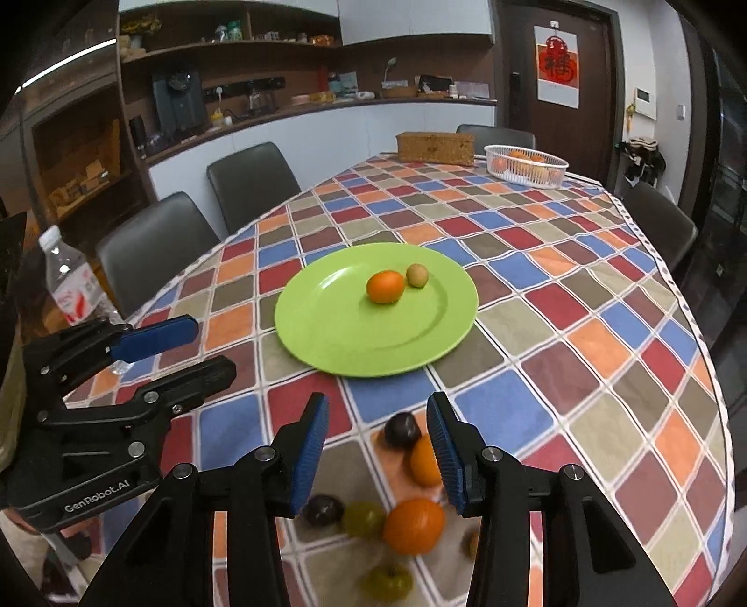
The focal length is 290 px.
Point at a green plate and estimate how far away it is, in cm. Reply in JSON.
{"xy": [327, 323], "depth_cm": 30.4}
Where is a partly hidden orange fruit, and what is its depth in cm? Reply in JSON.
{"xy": [385, 287], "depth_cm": 29.6}
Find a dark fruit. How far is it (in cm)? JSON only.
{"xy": [400, 431], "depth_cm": 19.1}
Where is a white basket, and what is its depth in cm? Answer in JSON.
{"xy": [548, 173], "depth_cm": 59.1}
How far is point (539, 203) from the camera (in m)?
0.542
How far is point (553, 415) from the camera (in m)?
0.202
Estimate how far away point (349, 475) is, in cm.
18.9
